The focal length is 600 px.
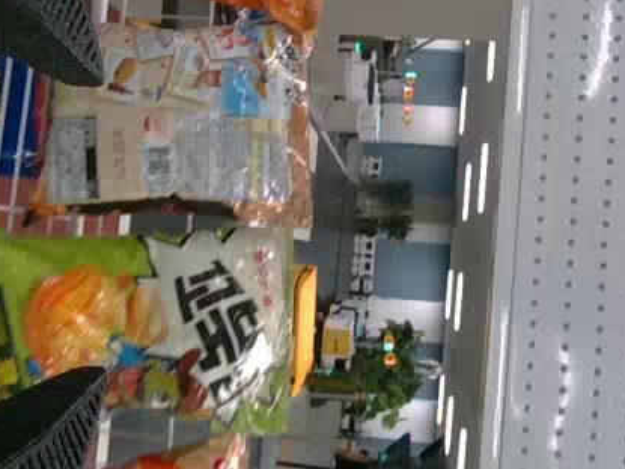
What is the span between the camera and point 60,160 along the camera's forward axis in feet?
1.36

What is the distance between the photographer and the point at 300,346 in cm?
338.9

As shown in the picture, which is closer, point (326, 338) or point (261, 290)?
point (261, 290)

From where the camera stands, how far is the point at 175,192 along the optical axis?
1.389ft

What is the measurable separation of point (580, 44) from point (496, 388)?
27.2 cm

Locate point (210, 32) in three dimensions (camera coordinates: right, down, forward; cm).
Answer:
(-7.5, -14.8, 43.4)

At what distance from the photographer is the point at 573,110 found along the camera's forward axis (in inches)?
17.53

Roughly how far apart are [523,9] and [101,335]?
39.4cm

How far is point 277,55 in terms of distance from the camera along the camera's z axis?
451 millimetres

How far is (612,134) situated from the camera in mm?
442

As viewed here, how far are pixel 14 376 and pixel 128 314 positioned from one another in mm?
79

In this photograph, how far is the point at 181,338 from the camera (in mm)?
424

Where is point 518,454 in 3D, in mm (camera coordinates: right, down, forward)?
(155, 166, 442)

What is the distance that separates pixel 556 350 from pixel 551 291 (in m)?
0.04

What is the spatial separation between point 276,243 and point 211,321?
7.9cm

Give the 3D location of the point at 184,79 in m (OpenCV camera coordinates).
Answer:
(-0.091, -0.111, 0.427)

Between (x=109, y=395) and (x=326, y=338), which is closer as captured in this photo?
(x=109, y=395)

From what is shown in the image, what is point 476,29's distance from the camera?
2196 mm

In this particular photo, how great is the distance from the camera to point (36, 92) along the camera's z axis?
46.6 centimetres

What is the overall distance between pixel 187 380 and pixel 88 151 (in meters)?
0.17

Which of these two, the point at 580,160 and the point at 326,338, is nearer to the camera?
the point at 580,160
